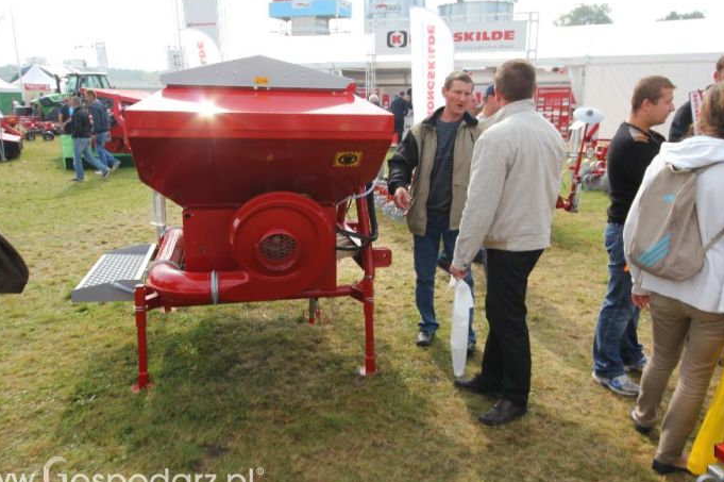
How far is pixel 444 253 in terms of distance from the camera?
4.06 metres

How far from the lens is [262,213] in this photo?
266 centimetres

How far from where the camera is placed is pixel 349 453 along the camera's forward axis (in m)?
2.61

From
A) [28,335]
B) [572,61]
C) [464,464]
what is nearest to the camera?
[464,464]

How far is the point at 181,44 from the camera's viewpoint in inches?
448

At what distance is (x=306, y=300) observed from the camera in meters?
4.45

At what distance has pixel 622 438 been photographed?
2.72 metres

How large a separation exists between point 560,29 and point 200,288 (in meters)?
17.2

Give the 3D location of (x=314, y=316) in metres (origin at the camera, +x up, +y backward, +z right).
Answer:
(-0.55, -4.06, -0.35)

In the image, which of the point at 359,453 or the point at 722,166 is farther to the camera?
the point at 359,453

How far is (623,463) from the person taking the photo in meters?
2.53

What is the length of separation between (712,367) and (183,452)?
2347 mm

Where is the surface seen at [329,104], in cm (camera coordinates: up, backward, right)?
(66, -268, -16)

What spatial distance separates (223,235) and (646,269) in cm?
200

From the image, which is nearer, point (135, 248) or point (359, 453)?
point (359, 453)

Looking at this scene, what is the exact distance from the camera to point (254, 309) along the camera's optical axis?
4.32 meters

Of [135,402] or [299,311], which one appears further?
[299,311]

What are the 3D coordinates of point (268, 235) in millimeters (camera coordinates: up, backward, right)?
(26, -2666, -447)

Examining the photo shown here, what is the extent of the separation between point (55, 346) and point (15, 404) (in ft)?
2.43

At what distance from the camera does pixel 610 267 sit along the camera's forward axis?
3.06 metres

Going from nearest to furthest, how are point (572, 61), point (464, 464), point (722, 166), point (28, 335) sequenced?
point (722, 166) → point (464, 464) → point (28, 335) → point (572, 61)

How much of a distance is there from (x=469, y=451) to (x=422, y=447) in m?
0.22

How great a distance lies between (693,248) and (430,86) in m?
5.62
